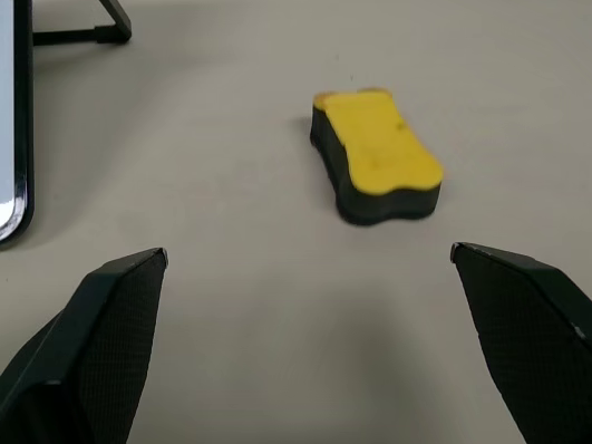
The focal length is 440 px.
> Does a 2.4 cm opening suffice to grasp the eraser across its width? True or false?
False.
